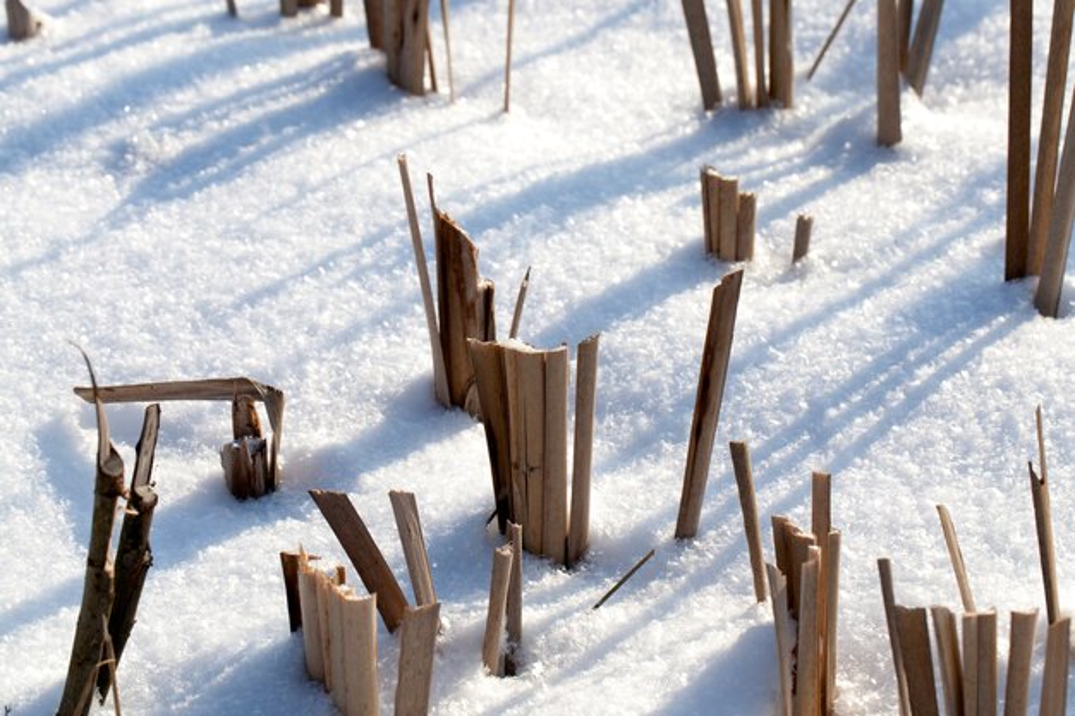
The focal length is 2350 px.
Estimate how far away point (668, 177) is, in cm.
150.1
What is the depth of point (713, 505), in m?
1.220
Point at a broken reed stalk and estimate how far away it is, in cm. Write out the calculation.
Position in the image: (133, 548)
Endpoints: (102, 699), (157, 404)
Apparent size = sqrt((157 - 102)^2 + (699 - 404)^2) = 300 px
Actual size: about 13.5 cm
Distance = focal length * actual size / apparent size = 2350 * 13.5 / 300 = 105.8 cm
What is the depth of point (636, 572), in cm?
118.1
